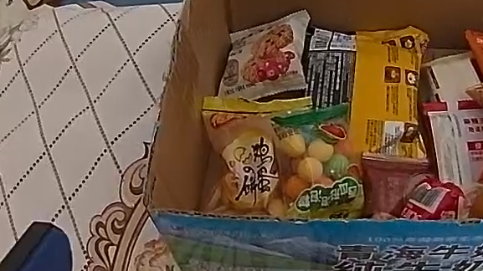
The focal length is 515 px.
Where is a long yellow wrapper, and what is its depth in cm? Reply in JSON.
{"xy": [388, 94], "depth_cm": 39.4}
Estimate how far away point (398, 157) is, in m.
0.371
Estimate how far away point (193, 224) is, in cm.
27.2
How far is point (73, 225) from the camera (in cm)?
39.1
